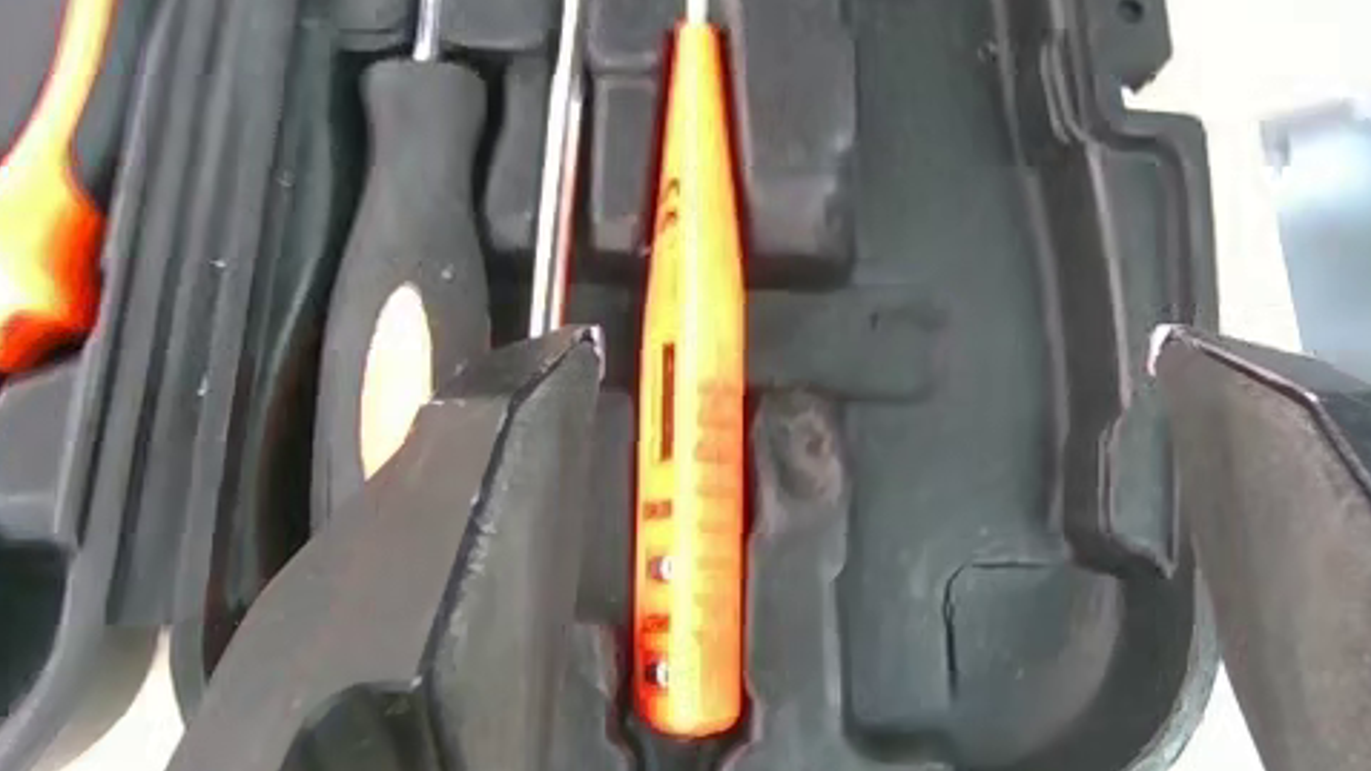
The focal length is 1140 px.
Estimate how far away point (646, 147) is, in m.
0.177
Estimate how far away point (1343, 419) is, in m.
0.081
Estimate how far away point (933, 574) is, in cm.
17.3
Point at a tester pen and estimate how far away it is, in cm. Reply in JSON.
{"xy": [686, 365], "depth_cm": 15.9}
